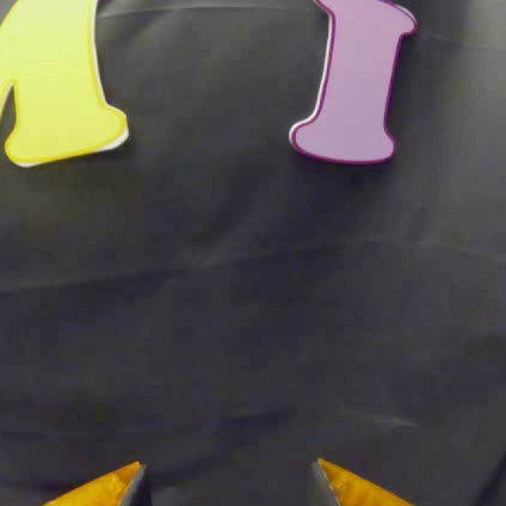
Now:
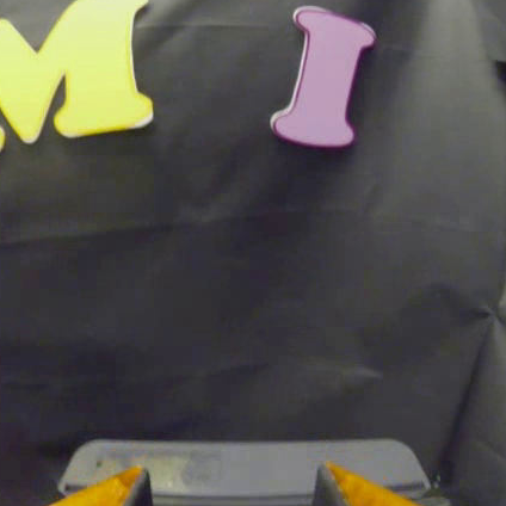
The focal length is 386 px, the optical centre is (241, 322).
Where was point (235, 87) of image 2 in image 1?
[231, 87]
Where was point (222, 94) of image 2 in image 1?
[217, 96]
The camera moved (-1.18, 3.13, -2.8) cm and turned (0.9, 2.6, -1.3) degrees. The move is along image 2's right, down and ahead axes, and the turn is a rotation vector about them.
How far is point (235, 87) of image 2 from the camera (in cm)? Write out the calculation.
Same point in image 1: (231, 87)
Lens distortion: too large to triangulate
Estimated depth ≈ 35.4 cm
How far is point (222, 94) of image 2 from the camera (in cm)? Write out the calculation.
Same point in image 1: (217, 96)
Lens distortion: too large to triangulate
Estimated depth ≈ 35.7 cm
